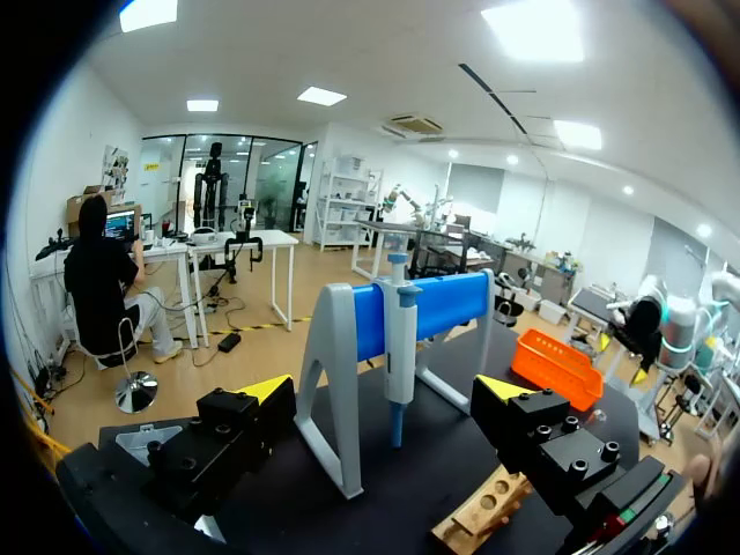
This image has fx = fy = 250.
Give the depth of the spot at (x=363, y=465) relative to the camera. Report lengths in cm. 29.6 cm
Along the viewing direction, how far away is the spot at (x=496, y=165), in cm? 468.9 cm
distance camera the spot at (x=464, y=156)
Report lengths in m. 4.751 m
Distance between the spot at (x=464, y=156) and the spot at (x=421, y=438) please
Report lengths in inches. 226.6 in
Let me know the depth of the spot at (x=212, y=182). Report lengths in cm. 205.1 cm
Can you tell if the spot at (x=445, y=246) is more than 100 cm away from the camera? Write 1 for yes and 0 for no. 1
